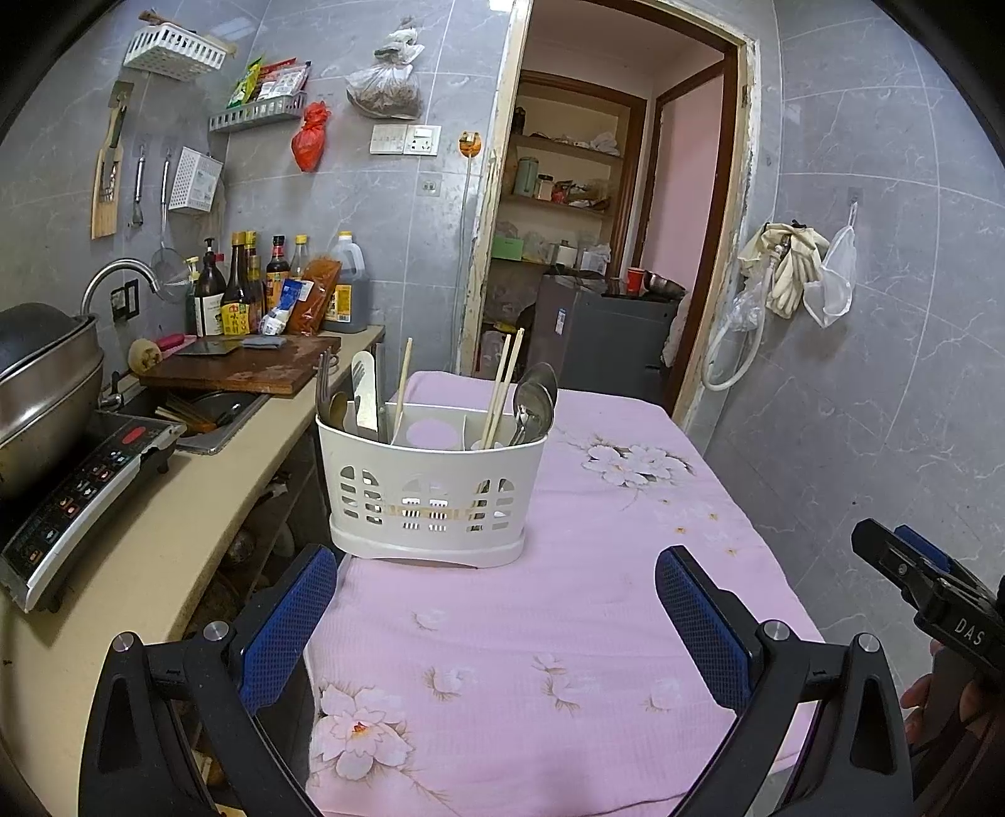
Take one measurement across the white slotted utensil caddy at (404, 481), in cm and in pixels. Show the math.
Real size ≈ 17.5 cm
Edge pixels: (324, 475), (530, 492)
Apparent size = √((530 - 324)² + (492 - 475)²) = 207 px
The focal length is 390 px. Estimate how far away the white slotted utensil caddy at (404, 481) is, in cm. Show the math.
Depth = focal length × real size / apparent size = 390 × 17.5 / 207 = 33.0 cm
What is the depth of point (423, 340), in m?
1.002
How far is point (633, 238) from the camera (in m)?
1.888
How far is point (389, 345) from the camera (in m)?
0.997
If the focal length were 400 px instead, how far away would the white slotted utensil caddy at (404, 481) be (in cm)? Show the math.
Depth = focal length × real size / apparent size = 400 × 17.5 / 207 = 33.8 cm
